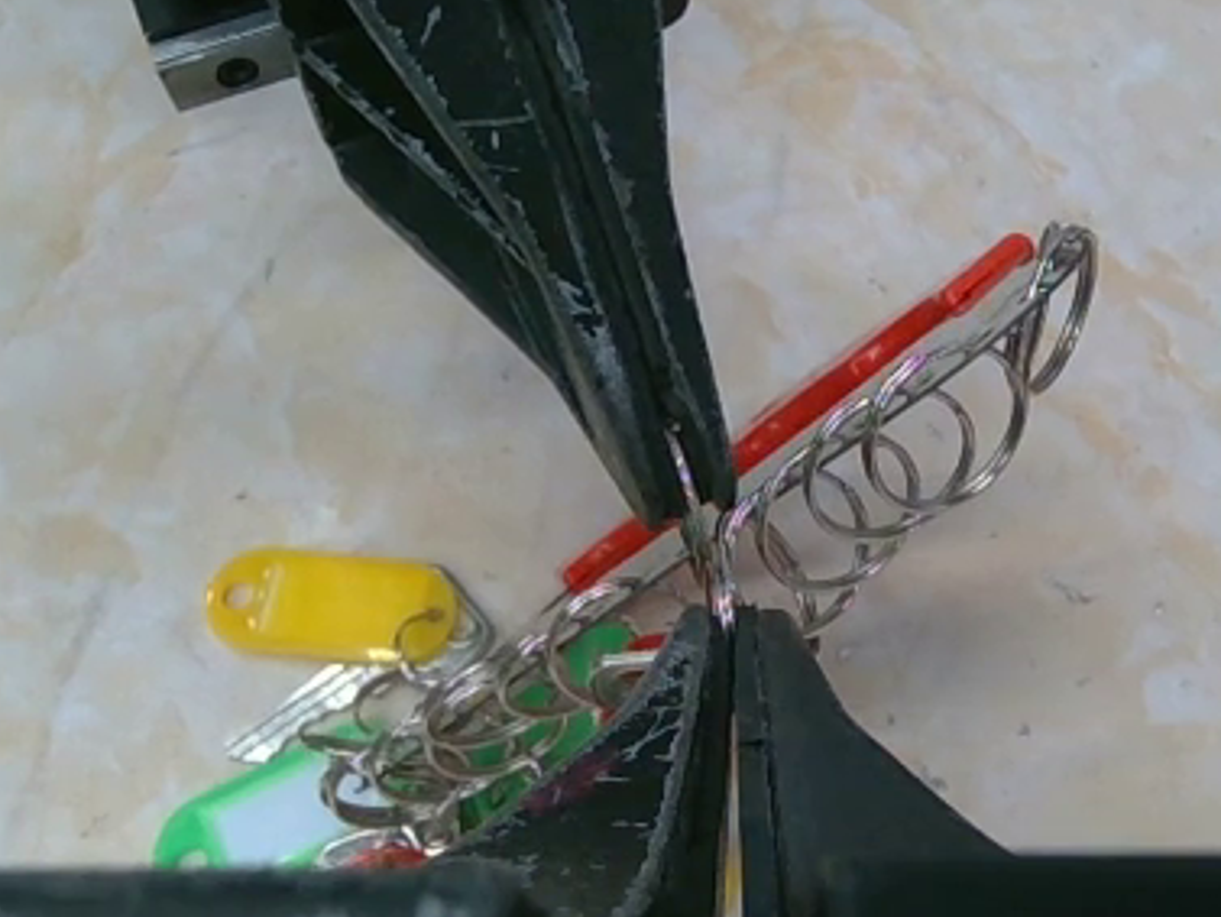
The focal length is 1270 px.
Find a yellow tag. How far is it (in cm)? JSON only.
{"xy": [328, 607], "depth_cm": 24.7}
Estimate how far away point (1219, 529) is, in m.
0.290
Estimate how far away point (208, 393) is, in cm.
27.0
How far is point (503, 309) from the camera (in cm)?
18.3
